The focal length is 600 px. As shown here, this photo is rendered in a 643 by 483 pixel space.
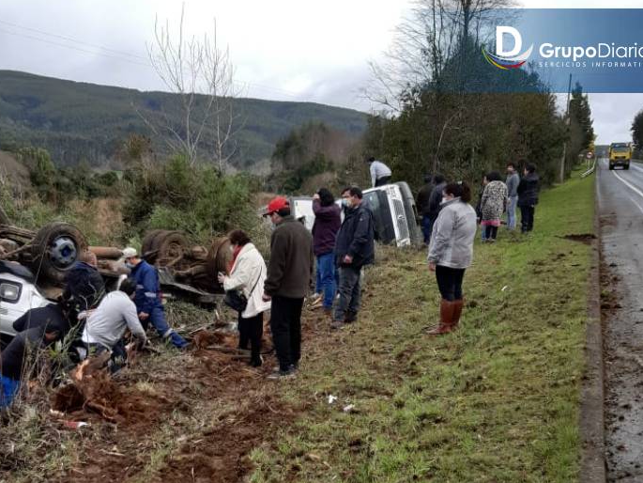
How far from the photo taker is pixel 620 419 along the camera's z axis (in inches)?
167

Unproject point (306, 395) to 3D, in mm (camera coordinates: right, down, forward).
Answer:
(-134, 1340, 5248)

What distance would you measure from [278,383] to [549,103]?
108 feet

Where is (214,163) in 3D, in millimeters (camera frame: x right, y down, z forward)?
(-2672, -1933, 14824)

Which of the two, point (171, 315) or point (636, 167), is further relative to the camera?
point (636, 167)

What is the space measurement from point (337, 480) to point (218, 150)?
1343 centimetres

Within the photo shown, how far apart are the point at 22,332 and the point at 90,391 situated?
1270 millimetres

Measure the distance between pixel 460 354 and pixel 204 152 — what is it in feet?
38.4

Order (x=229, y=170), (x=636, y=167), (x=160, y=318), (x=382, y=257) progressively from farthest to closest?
1. (x=636, y=167)
2. (x=229, y=170)
3. (x=382, y=257)
4. (x=160, y=318)

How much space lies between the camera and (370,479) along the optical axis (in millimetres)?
3680

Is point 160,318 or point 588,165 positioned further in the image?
point 588,165

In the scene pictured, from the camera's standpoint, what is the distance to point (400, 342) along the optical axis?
21.6 ft

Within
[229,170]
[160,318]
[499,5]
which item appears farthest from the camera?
[499,5]

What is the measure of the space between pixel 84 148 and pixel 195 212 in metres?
58.4

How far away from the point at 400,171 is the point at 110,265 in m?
13.2

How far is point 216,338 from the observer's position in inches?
286

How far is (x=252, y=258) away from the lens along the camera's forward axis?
623 centimetres

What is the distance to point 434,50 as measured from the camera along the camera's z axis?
19536 mm

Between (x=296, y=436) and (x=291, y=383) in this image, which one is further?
(x=291, y=383)

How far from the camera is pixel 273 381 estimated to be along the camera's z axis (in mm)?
5747

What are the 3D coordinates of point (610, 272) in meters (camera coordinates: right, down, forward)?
(4.10, 0.45, 8.81)

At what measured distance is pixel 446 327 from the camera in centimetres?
666

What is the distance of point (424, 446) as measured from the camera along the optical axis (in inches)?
158
